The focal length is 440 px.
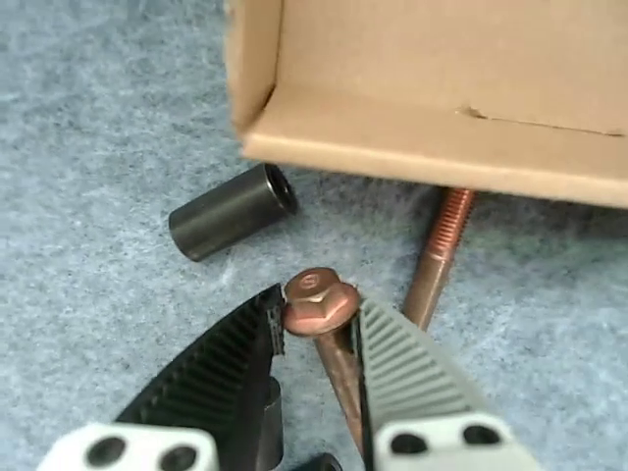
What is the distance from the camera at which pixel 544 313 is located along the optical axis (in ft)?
0.50

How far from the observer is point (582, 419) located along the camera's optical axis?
0.17 meters

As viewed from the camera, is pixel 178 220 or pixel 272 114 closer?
pixel 272 114

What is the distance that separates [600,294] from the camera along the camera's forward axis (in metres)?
0.15

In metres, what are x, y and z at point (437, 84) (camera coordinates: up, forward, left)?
(0.040, 0.119, -0.033)

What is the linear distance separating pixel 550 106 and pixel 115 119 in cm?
12.2

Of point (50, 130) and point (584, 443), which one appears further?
point (584, 443)

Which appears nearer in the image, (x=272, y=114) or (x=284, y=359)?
(x=272, y=114)

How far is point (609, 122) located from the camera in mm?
121

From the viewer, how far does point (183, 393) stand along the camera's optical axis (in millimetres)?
87

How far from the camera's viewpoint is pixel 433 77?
118 mm

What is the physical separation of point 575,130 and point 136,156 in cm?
12.6

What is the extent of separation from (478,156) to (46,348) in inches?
6.52

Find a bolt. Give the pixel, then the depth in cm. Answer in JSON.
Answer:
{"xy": [316, 299], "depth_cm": 11.1}

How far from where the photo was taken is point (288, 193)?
0.433 feet

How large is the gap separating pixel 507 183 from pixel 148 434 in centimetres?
7.6

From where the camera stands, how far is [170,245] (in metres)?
0.15

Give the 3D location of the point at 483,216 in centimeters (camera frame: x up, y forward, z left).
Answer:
(0.6, 13.8, -5.2)
